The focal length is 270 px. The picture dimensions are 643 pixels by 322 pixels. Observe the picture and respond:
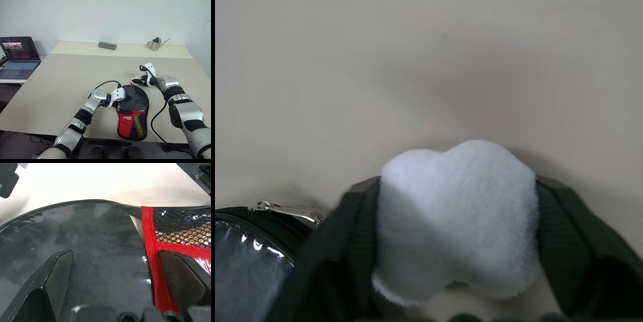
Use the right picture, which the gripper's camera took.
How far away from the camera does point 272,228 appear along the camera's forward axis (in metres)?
0.11

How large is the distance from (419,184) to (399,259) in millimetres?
23

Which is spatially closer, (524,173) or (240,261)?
(524,173)

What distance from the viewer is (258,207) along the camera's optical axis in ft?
0.41

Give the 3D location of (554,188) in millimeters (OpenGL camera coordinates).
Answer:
(37, -8, -76)

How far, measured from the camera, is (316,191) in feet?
0.41

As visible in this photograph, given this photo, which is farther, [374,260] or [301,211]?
[301,211]

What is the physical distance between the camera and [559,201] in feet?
0.23

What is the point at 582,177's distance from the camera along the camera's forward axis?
0.328 feet

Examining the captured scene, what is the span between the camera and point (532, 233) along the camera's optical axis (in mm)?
79

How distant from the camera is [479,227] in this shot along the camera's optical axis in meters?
0.08

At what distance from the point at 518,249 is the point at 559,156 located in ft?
0.15

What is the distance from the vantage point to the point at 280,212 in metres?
0.12

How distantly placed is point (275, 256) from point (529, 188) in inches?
4.19

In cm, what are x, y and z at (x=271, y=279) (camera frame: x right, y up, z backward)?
(-6.5, -4.9, -11.1)

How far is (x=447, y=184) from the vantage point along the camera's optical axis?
0.266 ft

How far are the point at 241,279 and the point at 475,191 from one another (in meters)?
0.11

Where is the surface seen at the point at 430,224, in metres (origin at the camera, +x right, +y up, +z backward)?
(0.001, -0.019, -0.079)

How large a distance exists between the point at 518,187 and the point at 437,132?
47 mm
